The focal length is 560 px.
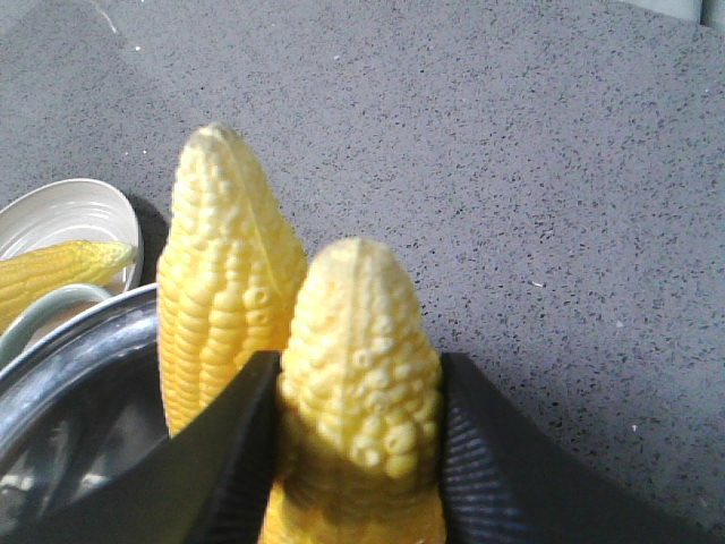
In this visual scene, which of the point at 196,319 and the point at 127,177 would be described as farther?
the point at 127,177

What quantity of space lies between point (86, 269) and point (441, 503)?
0.327 meters

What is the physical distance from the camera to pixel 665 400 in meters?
0.253

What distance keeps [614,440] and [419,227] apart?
0.155m

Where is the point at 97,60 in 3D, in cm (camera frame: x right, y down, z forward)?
(-26.4, -19.8, 57.2)

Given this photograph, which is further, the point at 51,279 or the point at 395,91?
the point at 395,91

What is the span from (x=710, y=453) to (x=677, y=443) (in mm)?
12

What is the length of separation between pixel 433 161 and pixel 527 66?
9.0 centimetres

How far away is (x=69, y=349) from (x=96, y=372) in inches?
0.52

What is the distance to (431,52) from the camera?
0.408 metres

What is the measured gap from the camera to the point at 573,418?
263 millimetres

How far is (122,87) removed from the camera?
0.530m

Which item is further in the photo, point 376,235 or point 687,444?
point 376,235

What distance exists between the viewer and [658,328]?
268 millimetres

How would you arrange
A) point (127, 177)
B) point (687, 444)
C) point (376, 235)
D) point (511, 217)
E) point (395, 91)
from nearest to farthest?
point (687, 444), point (511, 217), point (376, 235), point (395, 91), point (127, 177)

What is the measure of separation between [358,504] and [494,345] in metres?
0.201

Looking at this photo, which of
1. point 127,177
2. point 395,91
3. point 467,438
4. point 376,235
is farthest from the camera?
point 127,177

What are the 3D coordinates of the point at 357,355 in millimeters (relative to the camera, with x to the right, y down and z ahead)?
(0, 17, 98)

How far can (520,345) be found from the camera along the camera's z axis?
0.286 metres

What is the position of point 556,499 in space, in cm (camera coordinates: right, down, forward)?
(2.4, 3.0, 7.0)

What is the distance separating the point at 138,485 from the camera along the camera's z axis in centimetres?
7.5

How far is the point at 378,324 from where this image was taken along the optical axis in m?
0.099

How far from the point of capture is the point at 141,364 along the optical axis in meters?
0.221
